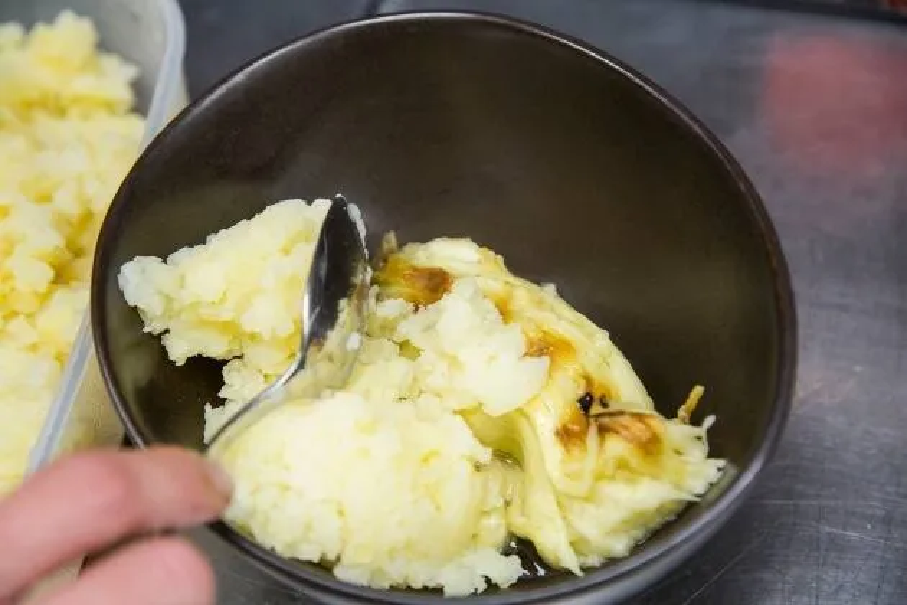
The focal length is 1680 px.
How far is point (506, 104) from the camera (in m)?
0.432
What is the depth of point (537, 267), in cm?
45.1
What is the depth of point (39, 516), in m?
0.303
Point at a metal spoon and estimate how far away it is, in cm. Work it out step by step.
Location: (320, 323)
Opposite edges: (225, 450), (360, 216)
Apparent size = √((360 − 225)² + (450 − 216)²) = 270 px
True size ≈ 6.3 cm
Distance from the camera = focal length × true size ÷ apparent size = 1680 × 6.3 ÷ 270 = 39.2 cm
